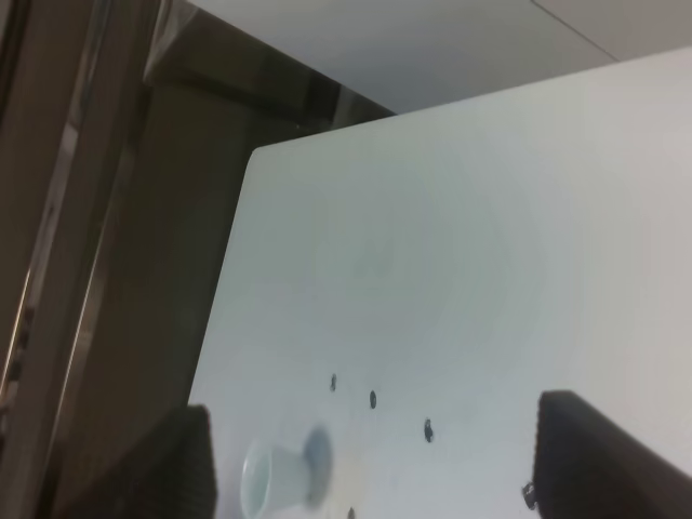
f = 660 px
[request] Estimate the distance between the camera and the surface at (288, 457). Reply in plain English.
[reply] The distance from the camera to the surface at (288, 457) is 45.7cm.
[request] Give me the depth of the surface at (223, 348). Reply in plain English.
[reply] From where the picture was taken, the surface at (223, 348) is about 73.1cm away.
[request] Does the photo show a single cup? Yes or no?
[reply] yes
